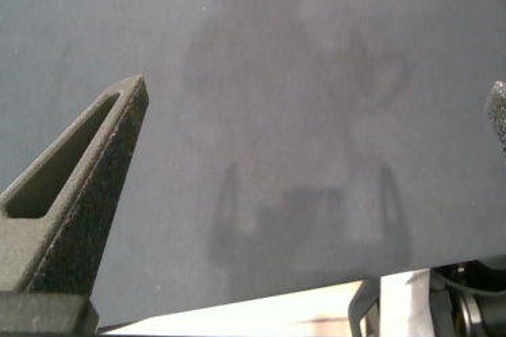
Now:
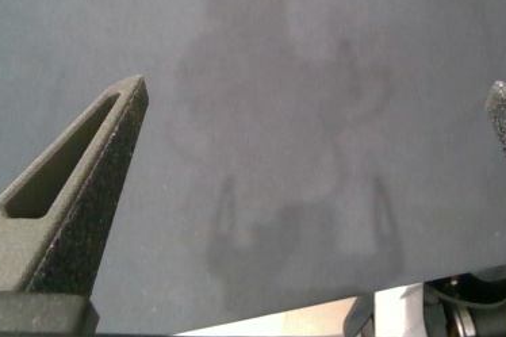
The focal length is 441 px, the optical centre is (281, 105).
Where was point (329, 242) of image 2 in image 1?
[337, 225]
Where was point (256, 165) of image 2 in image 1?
[264, 145]
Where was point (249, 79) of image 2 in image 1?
[258, 56]
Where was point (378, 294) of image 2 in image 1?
[384, 279]
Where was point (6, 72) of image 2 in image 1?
[10, 45]
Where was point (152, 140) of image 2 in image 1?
[158, 116]
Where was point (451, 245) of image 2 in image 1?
[462, 230]
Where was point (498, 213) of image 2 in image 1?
out of view
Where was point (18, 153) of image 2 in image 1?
[23, 127]
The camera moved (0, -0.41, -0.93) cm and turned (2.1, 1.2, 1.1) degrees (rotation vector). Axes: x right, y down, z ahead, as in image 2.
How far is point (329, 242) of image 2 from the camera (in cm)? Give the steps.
Same point in image 1: (337, 225)
Lens distortion: small
Corrected for the turn = (337, 225) rotated by (-2.1, -1.2, -1.1) degrees = (331, 241)
Shift in x = 331 - 329 = 2 px, too small to triangulate
Estimated depth ≈ 31.1 cm
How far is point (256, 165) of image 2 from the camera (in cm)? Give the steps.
Same point in image 1: (264, 145)
Lens distortion: small
Corrected for the turn = (264, 145) rotated by (-2.1, -1.2, -1.1) degrees = (256, 162)
Shift in y = 162 - 165 = -3 px, too small to triangulate
Estimated depth ≈ 32.3 cm
